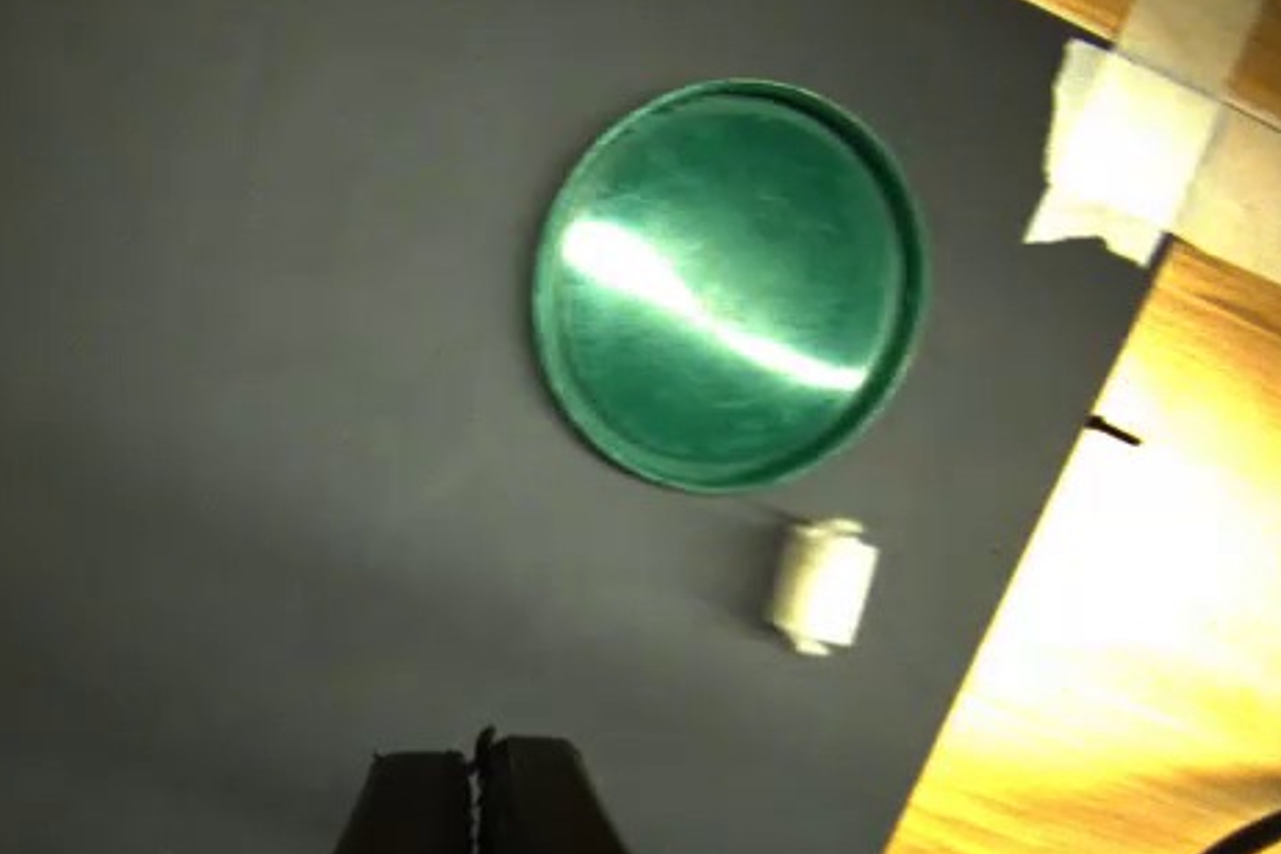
- How far off is the green lid from whoever took this picture? I need it in millimeters. Roughly is fine. Digits only.
= 324
- Tell me the distance from the viewpoint to the white terminal. I need it in millimeters. Roughly is fine. Digits only.
= 326
- Judging by the image, how wide do you think the green lid is? I need it in millimeters. Roughly is fine. Digits only.
= 76
- Give an estimate of the distance between the white terminal at [819, 583] and the green lid at [730, 284]. I need it in millimeters. Roughly is fine. Digits only.
= 60
